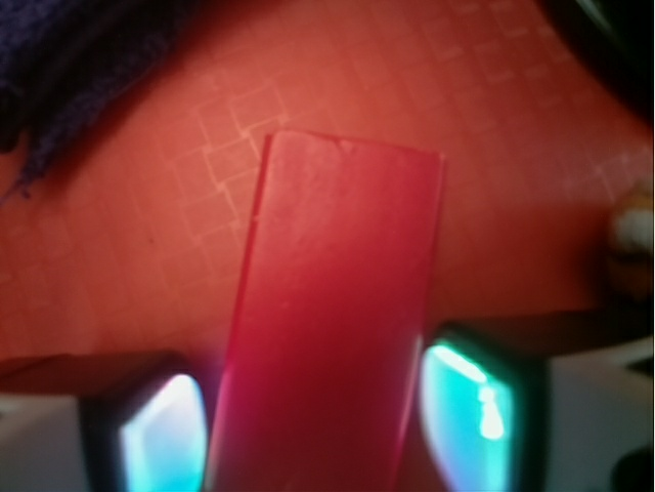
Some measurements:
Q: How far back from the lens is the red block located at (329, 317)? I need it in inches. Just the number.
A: 2.0
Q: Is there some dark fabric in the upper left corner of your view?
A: Yes, there is a dark, bluish fabric in the upper left corner.
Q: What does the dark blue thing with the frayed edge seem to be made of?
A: It seems to be made of a fuzzy woven fabric, a bit like towelling.
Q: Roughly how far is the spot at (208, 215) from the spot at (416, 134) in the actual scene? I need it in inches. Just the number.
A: 1.7
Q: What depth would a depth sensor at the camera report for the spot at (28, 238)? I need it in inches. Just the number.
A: 2.7
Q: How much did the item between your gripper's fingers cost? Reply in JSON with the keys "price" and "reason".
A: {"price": null, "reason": "The photo doesn't show what the item cost, so I can't tell."}
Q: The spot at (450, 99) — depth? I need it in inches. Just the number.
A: 2.6
